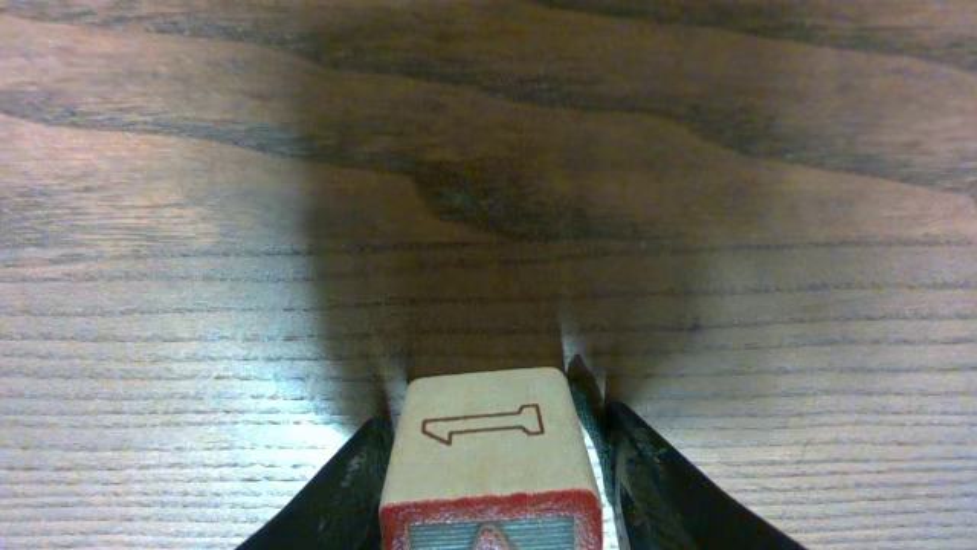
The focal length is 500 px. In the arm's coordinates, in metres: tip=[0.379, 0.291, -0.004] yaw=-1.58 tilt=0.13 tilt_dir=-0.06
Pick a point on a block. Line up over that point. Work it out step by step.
Block: at (490, 488)
Spot straight below the gripper: (482, 444)
Gap right in the image ~ 0.001 m
Gap up in the image ~ 0.015 m (as if seen from straight overhead; perspective puts the point's pixel below the landing spot)
Image right, in the arm's axes = (cos(yaw), sin(yaw)) = (cos(-1.58), sin(-1.58)) = (-0.009, -1.000)
Image up, in the arm's axes = (-sin(yaw), cos(yaw)) = (1.000, -0.009)
Move = gap right * image right + gap up * image up = 0.001 * (-0.009, -1.000) + 0.015 * (1.000, -0.009) = (0.015, -0.001) m
Target = tip + move = (0.379, 0.291) + (0.015, -0.001) = (0.394, 0.290) m
Distance to move = sqrt(0.015**2 + (-0.001)**2) = 0.015 m
Lined up before the move (within 0.02 m)? 0.015 < 0.02, so yes
